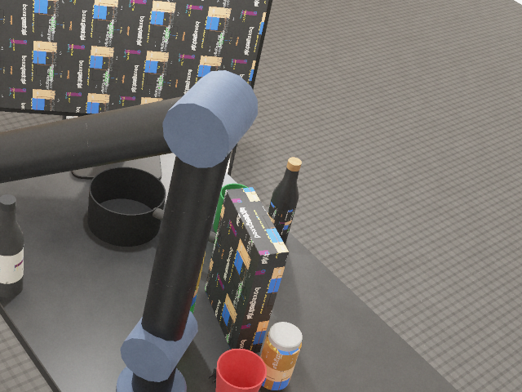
Along the camera's viewing axis, the jar at (280, 354) is 4.9 ft out.
Of the spot at pixel (435, 241) and the box at (245, 269), the one with the larger depth is the spot at pixel (435, 241).
The image puts the bottle at (285, 199) at a depth of 5.9 ft.
In the comparison between the pot at (126, 199) and the spot at pixel (269, 111), the closer to the camera is the pot at (126, 199).
The depth of the spot at pixel (408, 205) is 12.0 ft.
Of the spot at pixel (457, 265) and the spot at pixel (289, 171), the camera is farther from the spot at pixel (457, 265).
From the viewpoint of this photo, the spot at pixel (1, 117) is 11.8 ft away.
The spot at pixel (263, 106) has a depth from the camera of 13.4 ft.
